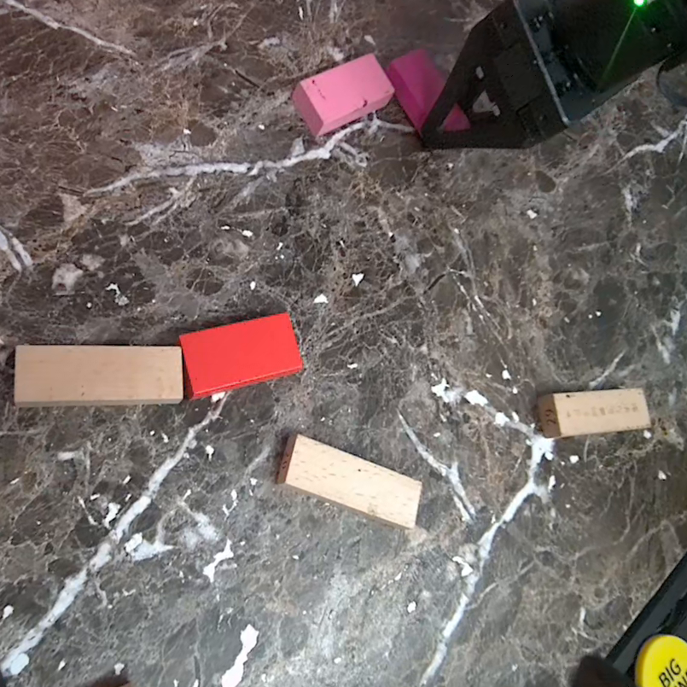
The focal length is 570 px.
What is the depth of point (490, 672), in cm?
31.3
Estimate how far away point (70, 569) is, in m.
0.259
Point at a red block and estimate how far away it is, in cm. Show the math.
Position in the image: (239, 355)
Opposite edges: (184, 368), (298, 342)
Span in pixels = √((298 − 184)² + (368 − 342)²) = 117 px
Real span ≈ 6.1 cm
Distance = focal length × real span / span in pixels = 570 × 6.1 / 117 = 29.7 cm
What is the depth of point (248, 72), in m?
0.350
